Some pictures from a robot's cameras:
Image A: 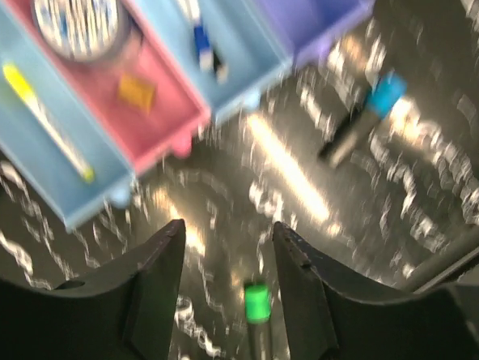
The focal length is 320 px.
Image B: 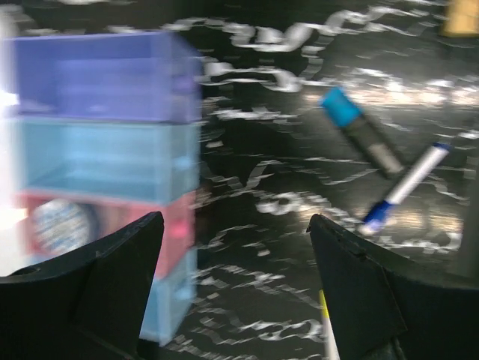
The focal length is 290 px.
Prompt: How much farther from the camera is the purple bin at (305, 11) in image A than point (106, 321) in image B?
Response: 21.8 cm

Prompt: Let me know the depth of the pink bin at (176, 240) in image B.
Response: 30.5 cm

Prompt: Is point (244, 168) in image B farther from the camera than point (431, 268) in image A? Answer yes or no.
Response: No

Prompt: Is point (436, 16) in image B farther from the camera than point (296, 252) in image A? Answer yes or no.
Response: Yes

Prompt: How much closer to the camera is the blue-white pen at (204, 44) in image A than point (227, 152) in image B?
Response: 4.6 cm

